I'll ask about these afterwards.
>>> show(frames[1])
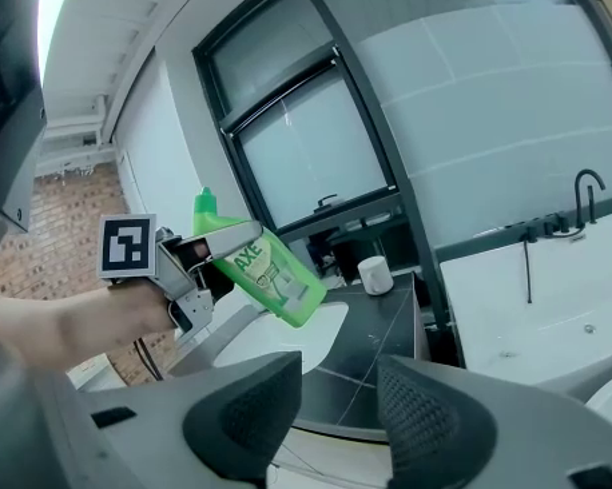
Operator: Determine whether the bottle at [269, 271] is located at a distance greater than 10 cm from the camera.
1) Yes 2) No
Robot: 1)
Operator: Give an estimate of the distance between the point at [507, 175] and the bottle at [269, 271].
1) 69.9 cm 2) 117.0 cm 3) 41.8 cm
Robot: 2)
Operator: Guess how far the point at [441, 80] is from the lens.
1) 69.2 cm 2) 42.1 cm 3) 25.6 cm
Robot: 1)
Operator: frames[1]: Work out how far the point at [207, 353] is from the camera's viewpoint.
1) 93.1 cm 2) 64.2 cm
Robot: 2)
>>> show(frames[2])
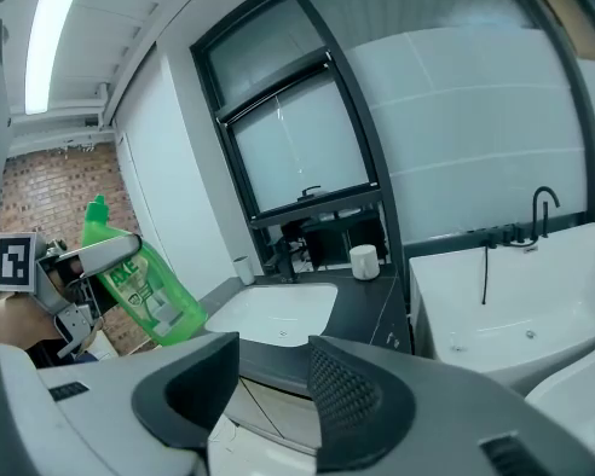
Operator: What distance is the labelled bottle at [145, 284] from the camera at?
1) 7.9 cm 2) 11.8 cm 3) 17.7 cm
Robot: 3)
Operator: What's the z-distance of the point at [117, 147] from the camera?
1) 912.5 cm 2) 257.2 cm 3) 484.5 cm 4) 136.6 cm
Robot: 4)
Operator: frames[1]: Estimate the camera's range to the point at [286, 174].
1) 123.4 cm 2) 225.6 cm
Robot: 1)
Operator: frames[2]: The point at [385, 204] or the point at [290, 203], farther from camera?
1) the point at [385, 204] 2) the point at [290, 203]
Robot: 2)
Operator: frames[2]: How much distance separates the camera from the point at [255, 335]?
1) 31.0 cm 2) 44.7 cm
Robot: 2)
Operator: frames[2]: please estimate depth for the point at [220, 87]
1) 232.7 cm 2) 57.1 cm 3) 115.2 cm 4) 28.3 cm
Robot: 3)
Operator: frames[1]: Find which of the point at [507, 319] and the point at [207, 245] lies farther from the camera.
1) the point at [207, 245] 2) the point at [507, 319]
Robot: 2)
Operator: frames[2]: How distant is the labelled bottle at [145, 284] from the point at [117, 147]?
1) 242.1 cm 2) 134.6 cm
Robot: 1)
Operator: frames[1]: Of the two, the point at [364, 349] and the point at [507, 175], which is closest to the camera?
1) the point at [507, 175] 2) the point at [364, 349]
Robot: 2)
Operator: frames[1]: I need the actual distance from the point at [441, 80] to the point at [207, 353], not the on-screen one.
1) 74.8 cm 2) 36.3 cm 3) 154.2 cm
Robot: 3)
